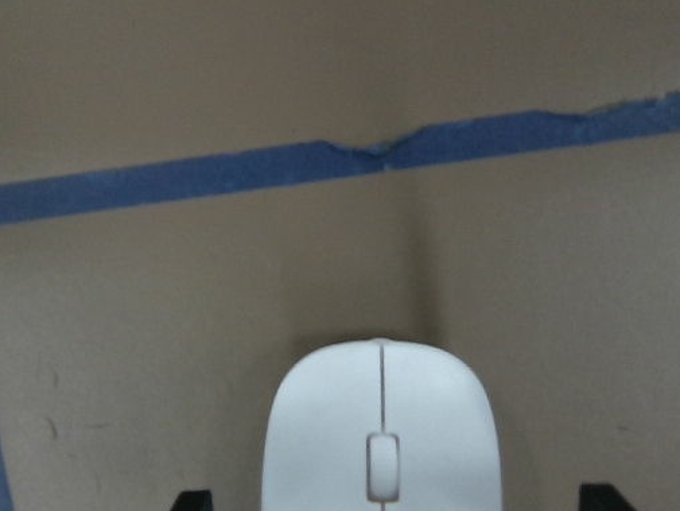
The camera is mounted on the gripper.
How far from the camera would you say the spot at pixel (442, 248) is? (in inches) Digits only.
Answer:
6.3
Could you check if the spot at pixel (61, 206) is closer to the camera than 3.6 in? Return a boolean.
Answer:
false
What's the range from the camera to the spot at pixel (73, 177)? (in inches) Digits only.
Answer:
6.3
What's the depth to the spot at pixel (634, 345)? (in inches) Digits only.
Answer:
6.3
